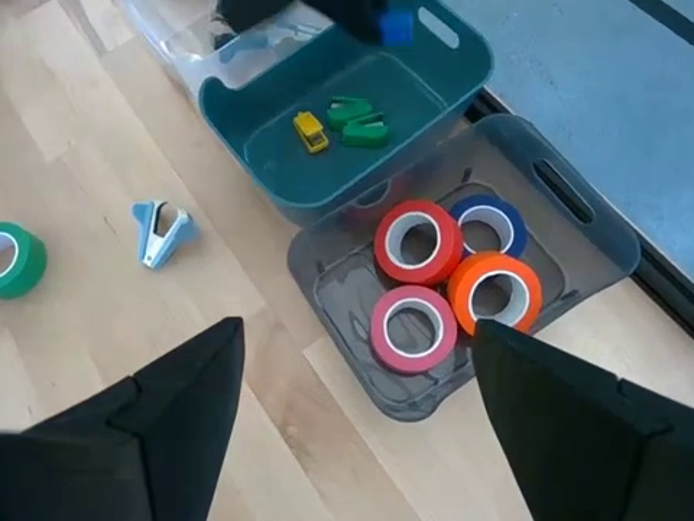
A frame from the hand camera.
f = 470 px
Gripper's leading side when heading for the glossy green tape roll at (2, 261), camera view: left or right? left
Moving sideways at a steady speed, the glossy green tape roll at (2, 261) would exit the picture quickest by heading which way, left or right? left
